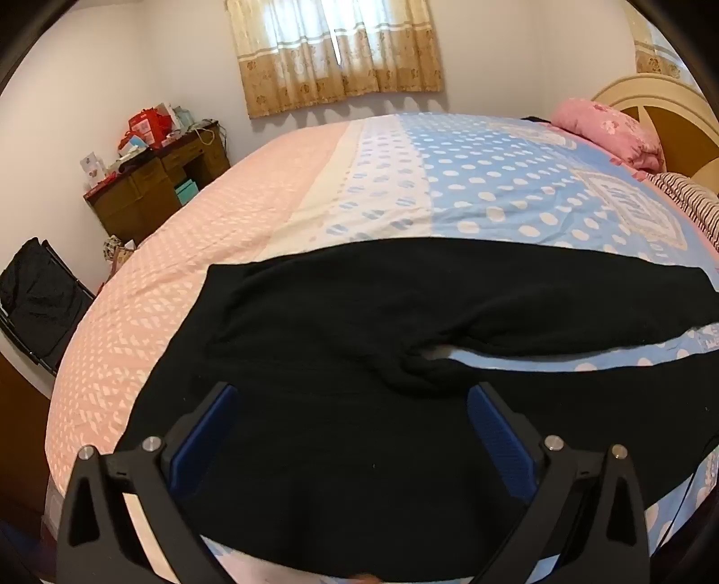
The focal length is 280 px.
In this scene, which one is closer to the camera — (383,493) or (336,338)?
(383,493)

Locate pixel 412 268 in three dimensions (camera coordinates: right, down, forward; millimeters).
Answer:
(57, -36, 253)

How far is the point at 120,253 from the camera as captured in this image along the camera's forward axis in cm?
136.8

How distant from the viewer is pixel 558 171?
1.497ft

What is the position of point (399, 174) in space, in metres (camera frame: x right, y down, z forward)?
(0.094, -0.262, 0.496)

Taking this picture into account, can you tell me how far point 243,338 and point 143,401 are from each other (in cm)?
11.5

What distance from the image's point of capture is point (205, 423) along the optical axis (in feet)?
0.260

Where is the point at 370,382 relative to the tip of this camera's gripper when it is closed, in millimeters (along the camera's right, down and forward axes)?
(14, 19, 60)

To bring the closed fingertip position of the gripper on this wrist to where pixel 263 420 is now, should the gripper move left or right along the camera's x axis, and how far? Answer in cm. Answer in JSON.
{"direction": "left", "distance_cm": 6.2}

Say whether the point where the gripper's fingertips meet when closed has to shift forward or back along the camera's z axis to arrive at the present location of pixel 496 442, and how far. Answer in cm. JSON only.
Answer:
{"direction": "back", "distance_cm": 5.1}

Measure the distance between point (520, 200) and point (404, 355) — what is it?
1.190 feet

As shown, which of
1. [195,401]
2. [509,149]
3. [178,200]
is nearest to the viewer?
[195,401]

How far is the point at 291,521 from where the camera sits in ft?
0.426

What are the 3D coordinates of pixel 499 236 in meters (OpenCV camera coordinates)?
(0.189, -0.091, 0.310)

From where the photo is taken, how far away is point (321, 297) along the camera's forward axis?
23.8 centimetres

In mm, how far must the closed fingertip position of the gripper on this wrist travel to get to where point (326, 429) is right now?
65

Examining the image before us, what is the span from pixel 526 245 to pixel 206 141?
2.436 metres

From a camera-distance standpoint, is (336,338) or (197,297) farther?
(197,297)

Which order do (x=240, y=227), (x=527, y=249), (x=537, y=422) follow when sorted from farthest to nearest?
(x=240, y=227) → (x=527, y=249) → (x=537, y=422)

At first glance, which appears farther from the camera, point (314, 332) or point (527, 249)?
point (527, 249)

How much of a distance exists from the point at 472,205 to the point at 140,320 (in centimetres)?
50.6

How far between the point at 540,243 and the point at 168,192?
79.81 inches

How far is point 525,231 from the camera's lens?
31.1 cm

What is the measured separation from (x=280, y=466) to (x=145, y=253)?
51.4 centimetres

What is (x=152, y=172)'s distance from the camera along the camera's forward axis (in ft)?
4.220

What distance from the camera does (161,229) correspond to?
0.529m

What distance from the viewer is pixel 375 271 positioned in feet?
0.816
